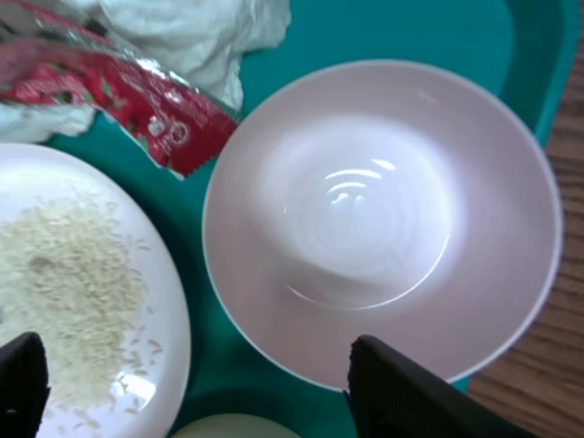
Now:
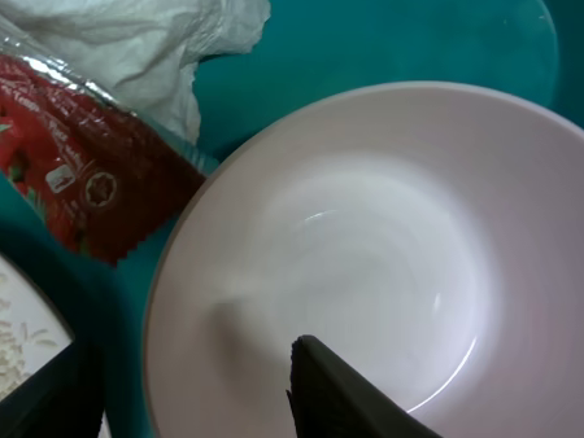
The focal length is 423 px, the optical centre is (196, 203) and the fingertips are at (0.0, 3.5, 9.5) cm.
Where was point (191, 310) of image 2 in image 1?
[235, 215]
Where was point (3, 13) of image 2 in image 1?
[122, 35]
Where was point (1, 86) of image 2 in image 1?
[122, 78]
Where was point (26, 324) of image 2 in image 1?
[131, 236]
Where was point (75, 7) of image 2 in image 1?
[163, 29]
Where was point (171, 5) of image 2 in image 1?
[218, 24]
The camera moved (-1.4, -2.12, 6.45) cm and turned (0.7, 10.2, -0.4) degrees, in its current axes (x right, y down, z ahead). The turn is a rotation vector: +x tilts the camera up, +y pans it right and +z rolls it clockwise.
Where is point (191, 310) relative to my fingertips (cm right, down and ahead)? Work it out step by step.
In image 1: (235, 215)
Lens distortion: small
Without the rotation = (235, 215) rotated by (-0.7, -10.2, 0.4) degrees = (159, 220)
Parallax in y = 220 − 310 = -90 px
Pixels from centre = 220 − 203 = 17 px
Depth = (focal length × move down − pixels from centre × move ahead) / parallax = (423 × (-2.12) − 17 × 6.45) / (-90) = (-896.76 − 109.65) / (-90) = -1006.41 / (-90) = 11.2 cm
Right of the camera = (x − centre x) × depth / focal length = (191 − 196) × 11.2 / 423 = -0.1 cm
Down from the camera = (y − centre y) × depth / focal length = (310 − 203) × 11.2 / 423 = 2.8 cm
From the fingertips = (right, down, depth) − fingertips = (-0.1, 2.8, 11.2) − (0.0, 3.5, 9.5) = (-0.1, -0.7, 1.7) cm
Between the fingers? no
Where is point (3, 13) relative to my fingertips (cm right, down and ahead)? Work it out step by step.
In image 1: (122, 35)
Lens distortion: small
Without the rotation = (122, 35) rotated by (-0.7, -10.2, 0.4) degrees = (43, 32)
Parallax in x = 43 − 3 = 40 px
Pixels from centre = 43 − 196 = -153 px
Depth = (focal length × move right − pixels from centre × move ahead) / parallax = (423 × (-1.4) − (-153) × 6.45) / 40 = (-592.2 − (-986.85)) / 40 = 394.65 / 40 = 9.9 cm
Right of the camera = (x − centre x) × depth / focal length = (3 − 196) × 9.9 / 423 = -4.5 cm
Down from the camera = (y − centre y) × depth / focal length = (13 − 203) × 9.9 / 423 = -4.4 cm
From the fingertips = (right, down, depth) − fingertips = (-4.5, -4.4, 9.9) − (0.0, 3.5, 9.5) = (-4.5, -7.9, 0.4) cm
Between the fingers? no
